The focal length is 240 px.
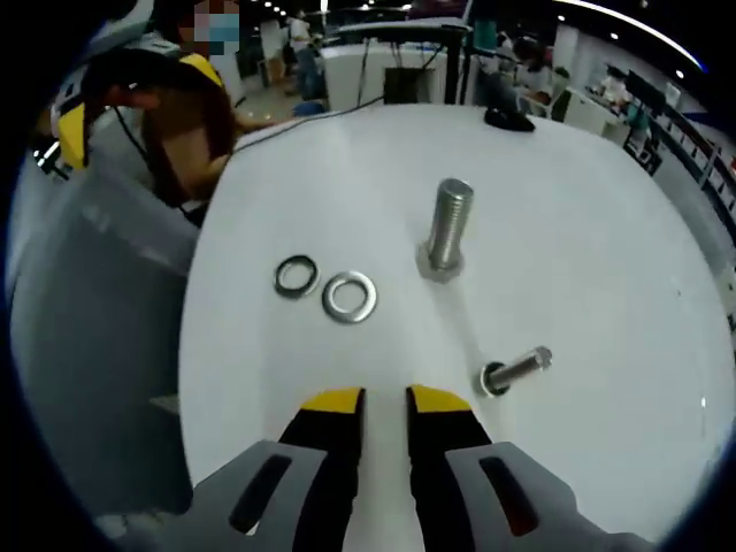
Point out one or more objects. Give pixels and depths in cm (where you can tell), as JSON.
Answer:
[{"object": "table", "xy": [576, 173]}, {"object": "large bolt", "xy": [447, 228], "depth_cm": 13.0}]

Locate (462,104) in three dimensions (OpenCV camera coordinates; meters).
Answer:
(0.613, -1.242, 1.302)

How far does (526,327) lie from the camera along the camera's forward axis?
0.141 m

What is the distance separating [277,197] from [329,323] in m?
0.150

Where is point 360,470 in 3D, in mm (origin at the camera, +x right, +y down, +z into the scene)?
(-8, 102, 102)

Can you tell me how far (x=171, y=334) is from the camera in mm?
154

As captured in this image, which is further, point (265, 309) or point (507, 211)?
point (507, 211)

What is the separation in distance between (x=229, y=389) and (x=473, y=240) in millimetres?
207

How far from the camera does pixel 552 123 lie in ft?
1.269

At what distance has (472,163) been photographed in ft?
0.802

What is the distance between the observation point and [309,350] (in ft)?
0.461

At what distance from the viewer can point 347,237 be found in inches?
7.37

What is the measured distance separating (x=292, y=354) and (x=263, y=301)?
0.151ft

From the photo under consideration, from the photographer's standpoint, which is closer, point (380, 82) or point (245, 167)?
point (245, 167)

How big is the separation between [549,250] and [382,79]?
1925mm

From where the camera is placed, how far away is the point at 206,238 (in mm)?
199

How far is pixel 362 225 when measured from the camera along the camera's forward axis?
193mm

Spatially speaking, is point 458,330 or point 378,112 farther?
point 378,112
